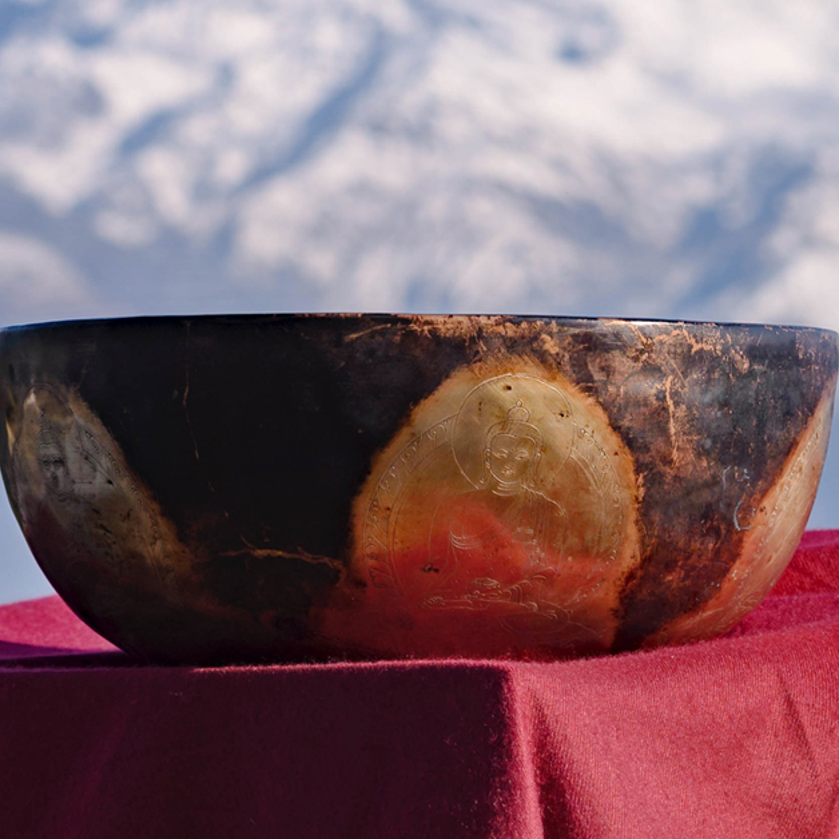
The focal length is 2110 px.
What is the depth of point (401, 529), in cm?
50.9
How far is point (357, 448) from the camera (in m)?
0.504
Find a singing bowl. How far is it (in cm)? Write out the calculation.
Location: (409, 481)
Opposite edges: (4, 481), (819, 476)
Size in the image = sqrt((819 - 4)^2 + (481 - 476)^2) = 815 px
Physical size ≈ 20.0 cm
Depth = focal length * physical size / size in the image = 2110 * 20.0 / 815 = 51.8 cm
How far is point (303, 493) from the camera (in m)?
0.506
